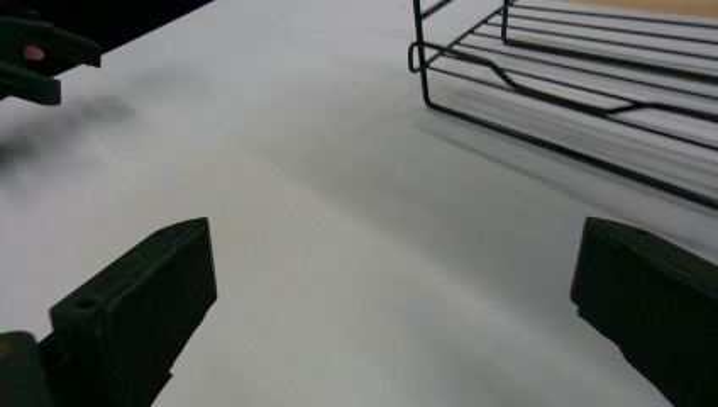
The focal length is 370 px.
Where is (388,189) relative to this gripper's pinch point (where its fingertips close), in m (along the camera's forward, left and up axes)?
(0.114, -0.010, 0.015)

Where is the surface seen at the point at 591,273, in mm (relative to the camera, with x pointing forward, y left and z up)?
(83, -53, -16)

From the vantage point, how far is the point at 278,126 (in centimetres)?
29.9

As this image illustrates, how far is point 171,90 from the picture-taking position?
1.266ft

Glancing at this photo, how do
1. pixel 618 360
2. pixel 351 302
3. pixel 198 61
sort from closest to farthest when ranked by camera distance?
1. pixel 618 360
2. pixel 351 302
3. pixel 198 61

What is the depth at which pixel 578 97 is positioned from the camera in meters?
0.249

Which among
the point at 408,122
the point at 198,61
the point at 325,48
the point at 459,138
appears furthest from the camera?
the point at 198,61

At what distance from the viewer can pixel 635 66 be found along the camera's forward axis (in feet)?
0.843

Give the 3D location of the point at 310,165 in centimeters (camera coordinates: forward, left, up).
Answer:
(25.7, 3.3, 2.6)

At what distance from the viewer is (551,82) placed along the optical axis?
0.872 ft

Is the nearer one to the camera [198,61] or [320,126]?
[320,126]

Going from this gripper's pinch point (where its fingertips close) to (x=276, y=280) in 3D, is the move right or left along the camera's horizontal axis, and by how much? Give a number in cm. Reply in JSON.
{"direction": "left", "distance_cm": 5.2}

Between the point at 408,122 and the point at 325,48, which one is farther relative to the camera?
the point at 325,48

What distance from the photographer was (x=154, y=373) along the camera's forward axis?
0.067 metres

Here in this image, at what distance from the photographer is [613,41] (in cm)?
28.5

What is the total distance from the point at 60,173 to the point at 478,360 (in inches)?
14.24

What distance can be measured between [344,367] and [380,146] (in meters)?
0.148

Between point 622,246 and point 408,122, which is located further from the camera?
point 408,122

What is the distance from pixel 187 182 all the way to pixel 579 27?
0.343 metres

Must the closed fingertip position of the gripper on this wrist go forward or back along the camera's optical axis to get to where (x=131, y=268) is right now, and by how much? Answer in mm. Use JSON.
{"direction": "back", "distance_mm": 47}

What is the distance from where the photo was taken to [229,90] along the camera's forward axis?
36.0cm

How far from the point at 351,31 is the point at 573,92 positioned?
0.238 meters

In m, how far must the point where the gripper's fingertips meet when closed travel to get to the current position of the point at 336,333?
0.082

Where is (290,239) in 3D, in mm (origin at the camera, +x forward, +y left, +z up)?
(215, 40, -21)

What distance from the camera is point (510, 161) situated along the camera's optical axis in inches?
8.73

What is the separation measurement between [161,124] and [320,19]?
22.2cm

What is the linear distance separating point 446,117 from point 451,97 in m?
0.025
